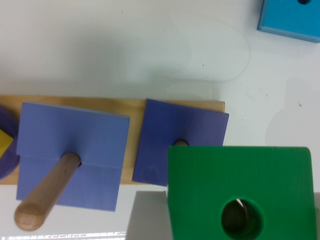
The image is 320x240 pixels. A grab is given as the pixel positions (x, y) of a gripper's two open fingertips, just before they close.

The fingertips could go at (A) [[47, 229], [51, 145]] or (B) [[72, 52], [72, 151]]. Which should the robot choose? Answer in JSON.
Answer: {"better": "A", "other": "misses"}

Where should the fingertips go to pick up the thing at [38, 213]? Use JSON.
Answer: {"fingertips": [[13, 199], [82, 195]]}

